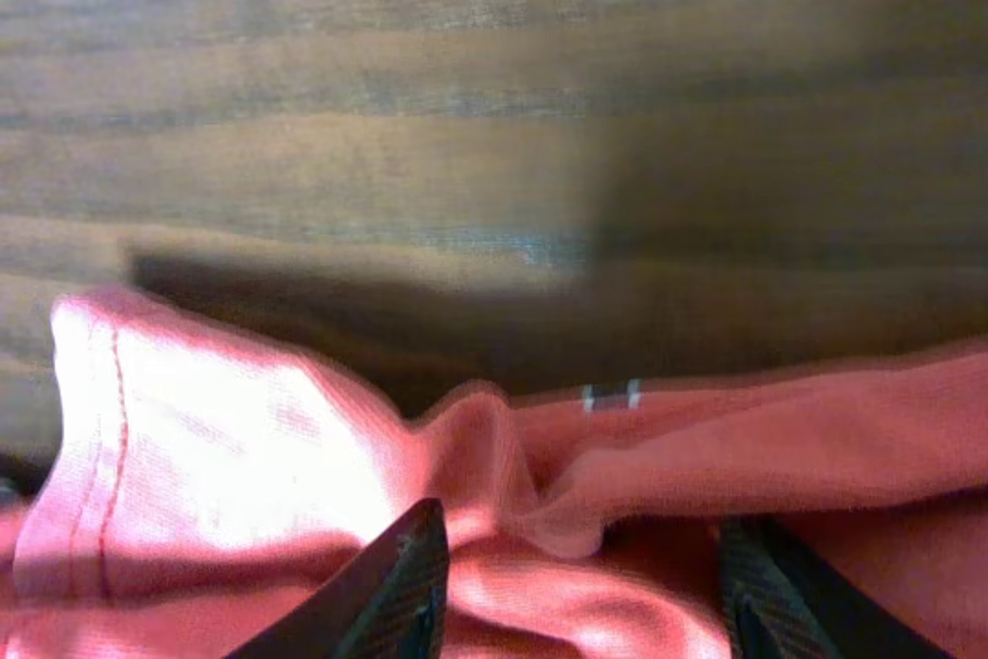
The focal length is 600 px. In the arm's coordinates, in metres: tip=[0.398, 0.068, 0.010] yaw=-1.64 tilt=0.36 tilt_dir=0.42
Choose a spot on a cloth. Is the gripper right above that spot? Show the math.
Cloth: at (242, 464)
Spot straight below the gripper: (578, 545)
Offset right in the image ≈ -0.070 m
Offset up in the image ≈ 0.004 m
Image right, in the arm's axes = (cos(yaw), sin(yaw)) = (cos(-1.64), sin(-1.64)) = (-0.069, -0.998)
Image up, in the arm's axes = (-sin(yaw), cos(yaw)) = (0.998, -0.069)
Move = offset right × image right + offset up × image up = -0.070 × (-0.069, -0.998) + 0.004 × (0.998, -0.069) = (0.009, 0.070) m
New position = tip + move = (0.398, 0.068) + (0.009, 0.070) = (0.407, 0.138) m
Length of the move = √(0.009² + 0.070²) = 0.071 m
Lined up (within 0.02 m)? 0.071 ≥ 0.02, so no
